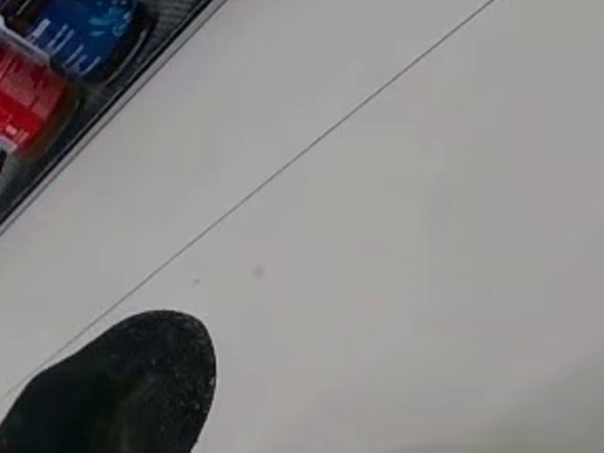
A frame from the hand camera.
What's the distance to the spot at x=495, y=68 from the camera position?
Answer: ~22.8 centimeters.
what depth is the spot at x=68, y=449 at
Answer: ~7.0 centimeters.
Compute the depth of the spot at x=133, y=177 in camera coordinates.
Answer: ~40.2 centimeters.
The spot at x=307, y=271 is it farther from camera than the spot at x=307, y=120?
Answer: Nope.
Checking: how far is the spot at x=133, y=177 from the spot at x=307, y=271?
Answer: ~17.7 centimeters.
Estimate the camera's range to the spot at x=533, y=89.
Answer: ~21.0 centimeters.
